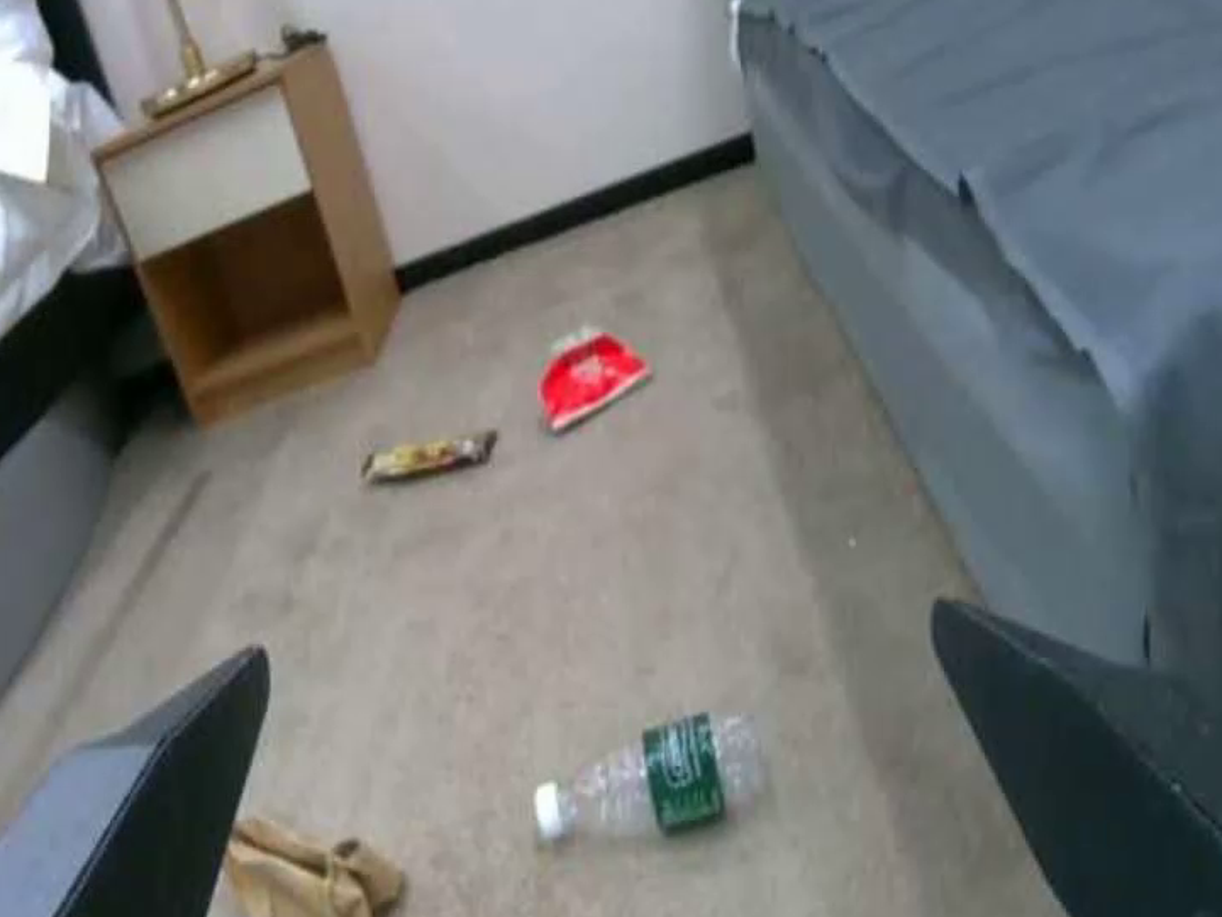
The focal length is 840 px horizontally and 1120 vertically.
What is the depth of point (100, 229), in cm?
153.4
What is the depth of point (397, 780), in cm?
80.1
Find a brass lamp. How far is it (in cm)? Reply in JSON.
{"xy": [200, 77], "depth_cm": 154.9}
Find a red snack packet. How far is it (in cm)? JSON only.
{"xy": [597, 370], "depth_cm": 121.8}
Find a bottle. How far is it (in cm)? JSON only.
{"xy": [692, 772], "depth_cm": 62.4}
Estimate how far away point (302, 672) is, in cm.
98.3
